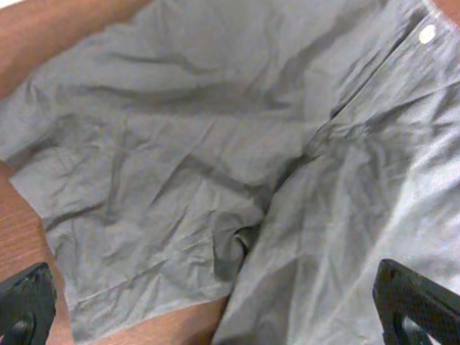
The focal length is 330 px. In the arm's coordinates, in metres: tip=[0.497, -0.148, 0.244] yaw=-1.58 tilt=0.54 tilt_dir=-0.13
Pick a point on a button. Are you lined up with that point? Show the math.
Button: pixel (427, 34)
Spot straight below the gripper: (199, 214)
Error right in the image ≈ 0.263 m
Error up in the image ≈ 0.208 m
Image right, in the arm's axes = (cos(yaw), sin(yaw)) = (cos(-1.58), sin(-1.58)) = (-0.009, -1.000)
Image up, in the arm's axes = (-sin(yaw), cos(yaw)) = (1.000, -0.009)
Move = error right * image right + error up * image up = 0.263 * (-0.009, -1.000) + 0.208 * (1.000, -0.009) = (0.206, -0.265) m
Goal = tip + move = (0.497, -0.148) + (0.206, -0.265) = (0.703, -0.413) m
Length of the move = sqrt(0.206^2 + (-0.265)^2) = 0.336 m
Lined up (within 0.02 m)? 0.336 >= 0.02, so no
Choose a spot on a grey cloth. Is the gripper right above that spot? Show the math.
Grey cloth: pixel (290, 134)
Spot straight below the gripper: (199, 214)
Error right in the image ≈ 0.098 m
Error up in the image ≈ 0.087 m
Image right, in the arm's axes = (cos(yaw), sin(yaw)) = (cos(-1.58), sin(-1.58)) = (-0.009, -1.000)
Image up, in the arm's axes = (-sin(yaw), cos(yaw)) = (1.000, -0.009)
Move = error right * image right + error up * image up = 0.098 * (-0.009, -1.000) + 0.087 * (1.000, -0.009) = (0.086, -0.099) m
Goal = tip + move = (0.497, -0.148) + (0.086, -0.099) = (0.583, -0.247) m
Length of the move = sqrt(0.086^2 + (-0.099)^2) = 0.131 m
Lined up (within 0.02 m)? 0.131 >= 0.02, so no
